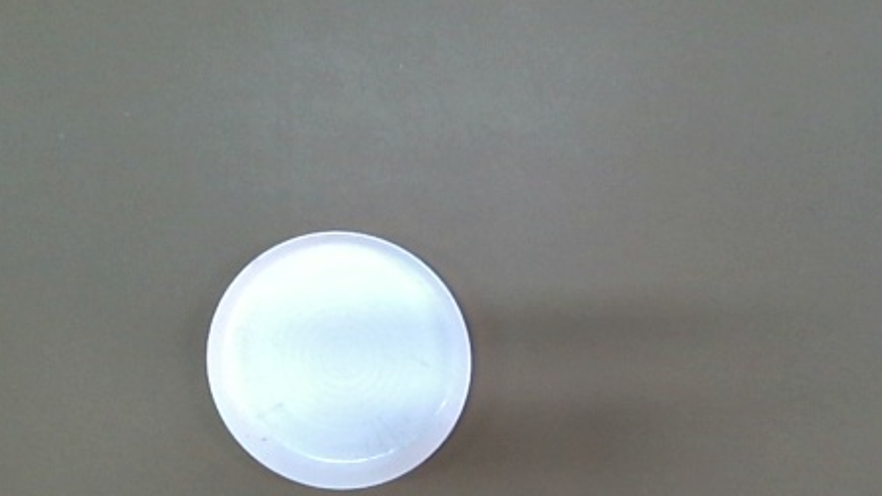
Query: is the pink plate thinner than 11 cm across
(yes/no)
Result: no
